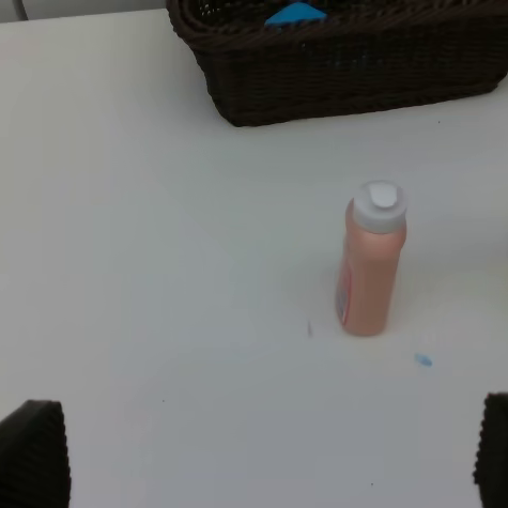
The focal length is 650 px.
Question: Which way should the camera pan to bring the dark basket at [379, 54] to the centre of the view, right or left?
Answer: Right.

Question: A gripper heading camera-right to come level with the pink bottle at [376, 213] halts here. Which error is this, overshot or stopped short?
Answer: Stopped short.

